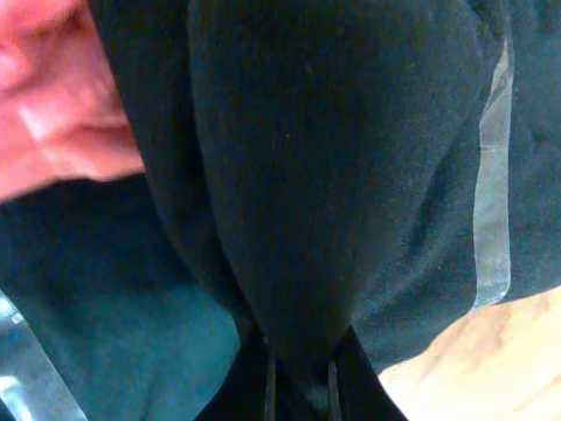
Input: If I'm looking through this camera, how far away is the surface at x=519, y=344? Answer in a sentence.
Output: The distance from the camera to the surface at x=519, y=344 is 20.1 cm.
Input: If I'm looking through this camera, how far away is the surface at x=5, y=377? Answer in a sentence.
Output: The distance from the camera to the surface at x=5, y=377 is 9.7 cm.
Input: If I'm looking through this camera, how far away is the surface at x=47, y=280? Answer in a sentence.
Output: The distance from the camera to the surface at x=47, y=280 is 9.7 cm.
